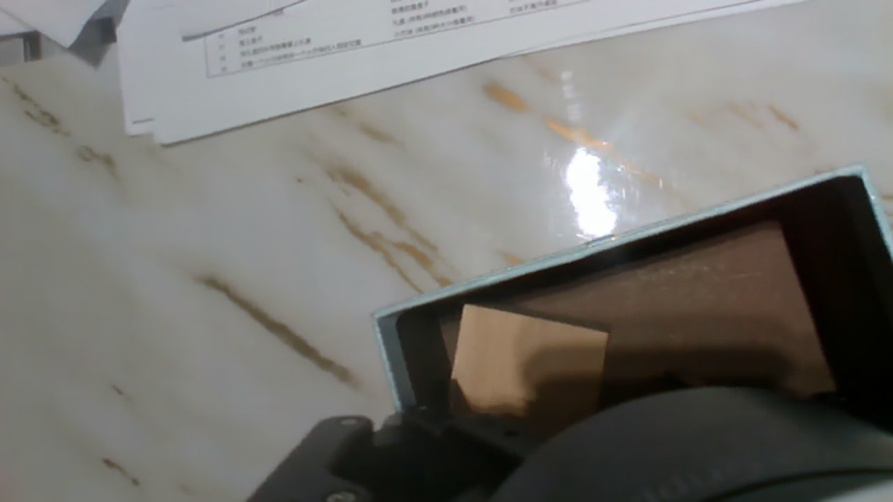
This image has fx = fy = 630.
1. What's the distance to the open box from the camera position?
9.3 inches
